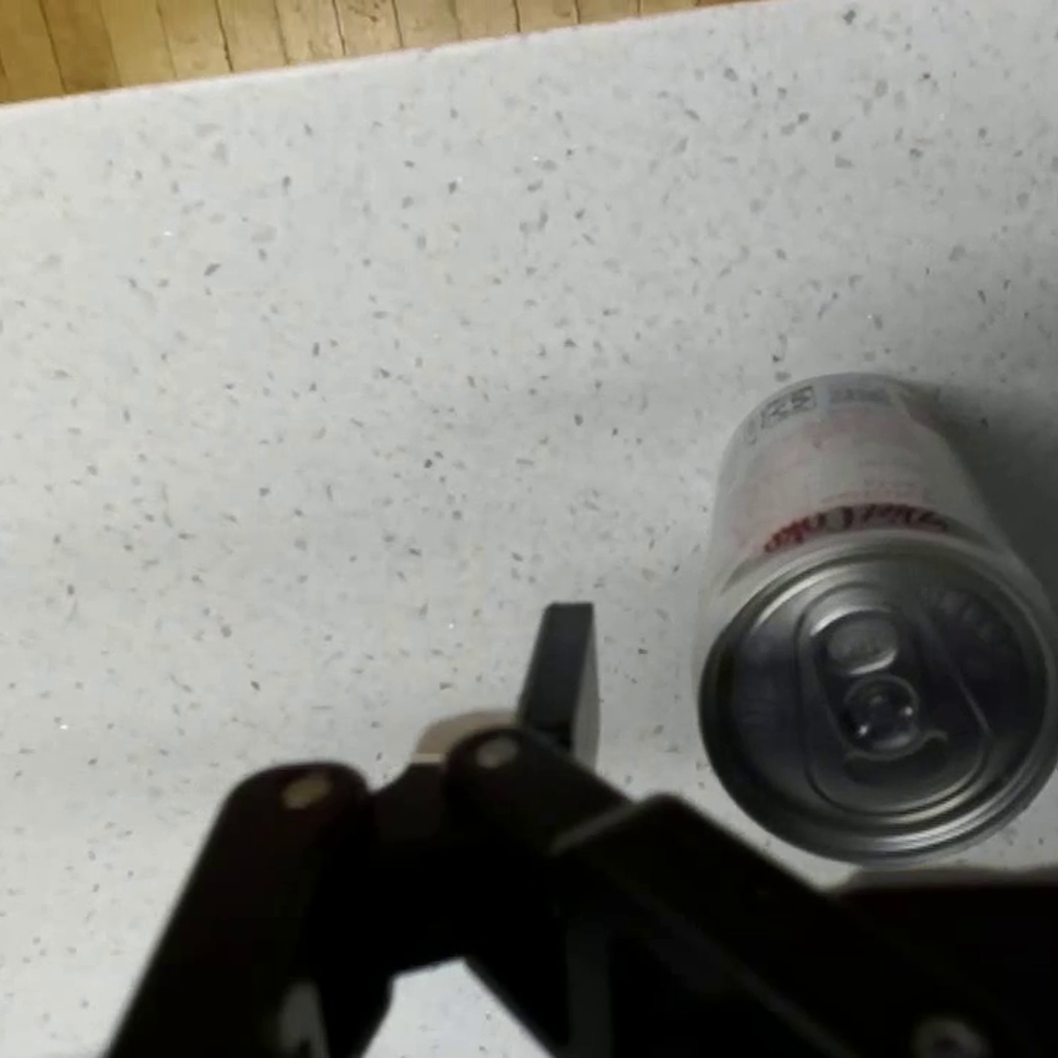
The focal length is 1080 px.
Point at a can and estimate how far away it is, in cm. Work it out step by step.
Location: (880, 659)
Endpoints: (699, 722), (1006, 539)
Span in the image = sqrt((1006 - 699)^2 + (722 - 539)^2) = 357 px
True span ≈ 5.4 cm
Distance from the camera = focal length * true span / span in the image = 1080 * 5.4 / 357 = 16.3 cm
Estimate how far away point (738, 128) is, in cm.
23.1
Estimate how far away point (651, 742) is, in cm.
27.8
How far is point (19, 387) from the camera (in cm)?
26.2
